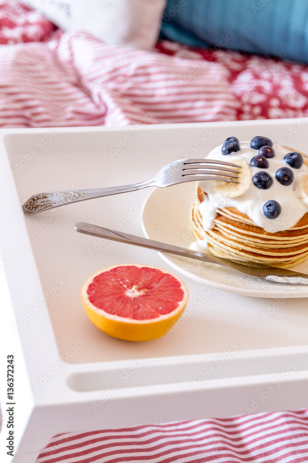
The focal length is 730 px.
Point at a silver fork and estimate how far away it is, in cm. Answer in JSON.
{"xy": [159, 179], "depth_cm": 65.2}
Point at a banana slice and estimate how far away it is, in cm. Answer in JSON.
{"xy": [235, 187], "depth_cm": 61.3}
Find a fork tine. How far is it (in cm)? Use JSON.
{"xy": [208, 173], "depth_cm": 61.5}
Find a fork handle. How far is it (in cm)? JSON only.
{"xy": [76, 196], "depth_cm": 66.0}
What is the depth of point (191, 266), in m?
0.61
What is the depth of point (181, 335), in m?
0.57
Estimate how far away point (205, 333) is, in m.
0.57
